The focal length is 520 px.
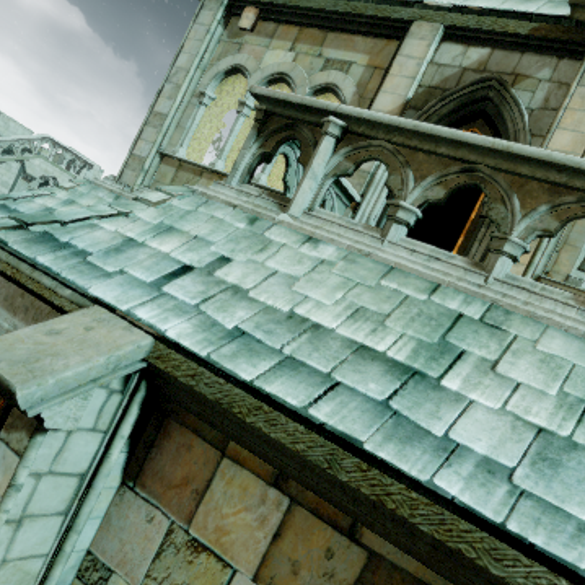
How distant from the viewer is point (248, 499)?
11.6 ft

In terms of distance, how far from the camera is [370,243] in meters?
4.72

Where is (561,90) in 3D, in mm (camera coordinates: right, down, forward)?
(3395, -2483, 6704)

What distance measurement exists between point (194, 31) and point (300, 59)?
7.96ft

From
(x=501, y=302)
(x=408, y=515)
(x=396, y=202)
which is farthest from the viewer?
(x=396, y=202)

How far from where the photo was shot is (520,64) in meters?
7.10

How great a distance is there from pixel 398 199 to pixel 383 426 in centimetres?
245

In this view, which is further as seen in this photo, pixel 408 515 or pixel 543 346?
pixel 543 346

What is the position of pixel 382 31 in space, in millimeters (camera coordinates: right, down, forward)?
(1411, -3871, 8518)

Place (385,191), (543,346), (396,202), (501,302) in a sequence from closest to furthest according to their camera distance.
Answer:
1. (543,346)
2. (501,302)
3. (396,202)
4. (385,191)

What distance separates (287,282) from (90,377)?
1.66 metres

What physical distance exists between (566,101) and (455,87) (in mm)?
1529

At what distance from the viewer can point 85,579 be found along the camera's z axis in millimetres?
3987

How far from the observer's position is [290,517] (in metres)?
3.33

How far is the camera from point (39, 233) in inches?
209

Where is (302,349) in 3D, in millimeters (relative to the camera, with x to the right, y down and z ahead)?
(78, 418, 3634)

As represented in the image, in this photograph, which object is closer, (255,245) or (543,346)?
(543,346)

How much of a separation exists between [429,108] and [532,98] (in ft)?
4.40

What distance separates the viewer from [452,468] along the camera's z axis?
8.86 ft

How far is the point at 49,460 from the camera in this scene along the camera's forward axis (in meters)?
3.67

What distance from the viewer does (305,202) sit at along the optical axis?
5207mm

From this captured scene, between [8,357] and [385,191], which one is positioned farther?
[385,191]

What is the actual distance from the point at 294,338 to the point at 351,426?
95 centimetres
